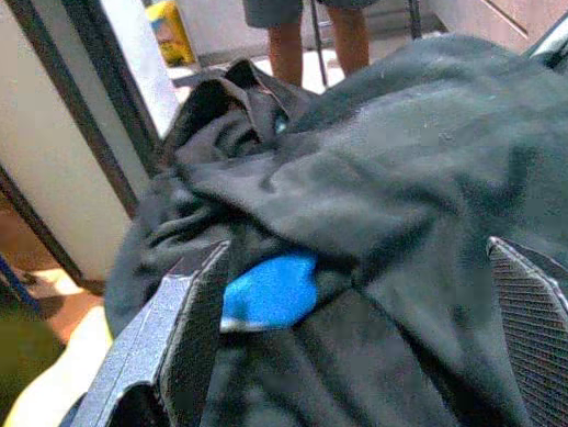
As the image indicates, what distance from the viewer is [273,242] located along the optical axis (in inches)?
5.90

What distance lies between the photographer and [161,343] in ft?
0.246

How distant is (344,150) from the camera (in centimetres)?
15.3

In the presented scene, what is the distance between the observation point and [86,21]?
82.5 centimetres

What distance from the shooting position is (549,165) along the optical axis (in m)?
0.148

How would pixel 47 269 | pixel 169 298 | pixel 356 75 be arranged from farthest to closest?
pixel 47 269, pixel 356 75, pixel 169 298

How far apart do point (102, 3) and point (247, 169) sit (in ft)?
2.753

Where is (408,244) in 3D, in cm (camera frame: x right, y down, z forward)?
(4.0, 1.0, 14.2)

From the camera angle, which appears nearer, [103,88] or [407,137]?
[407,137]

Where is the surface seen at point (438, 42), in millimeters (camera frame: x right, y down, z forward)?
(67, -74, 190)

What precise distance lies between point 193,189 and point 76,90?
2.343 ft

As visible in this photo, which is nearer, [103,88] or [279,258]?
[279,258]

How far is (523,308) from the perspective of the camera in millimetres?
92

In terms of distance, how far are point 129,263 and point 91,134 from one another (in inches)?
25.87

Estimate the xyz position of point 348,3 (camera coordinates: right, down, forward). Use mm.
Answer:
(164, -537, 1129)

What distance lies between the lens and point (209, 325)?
0.095 meters

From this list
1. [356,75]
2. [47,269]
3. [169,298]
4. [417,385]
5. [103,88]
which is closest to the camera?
[169,298]

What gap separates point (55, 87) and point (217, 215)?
73.1cm

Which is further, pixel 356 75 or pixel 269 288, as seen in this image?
pixel 356 75

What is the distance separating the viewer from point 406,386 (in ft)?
0.453

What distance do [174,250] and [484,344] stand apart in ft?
0.371

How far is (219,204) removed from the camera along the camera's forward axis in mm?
164

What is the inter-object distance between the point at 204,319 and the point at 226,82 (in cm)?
20.1
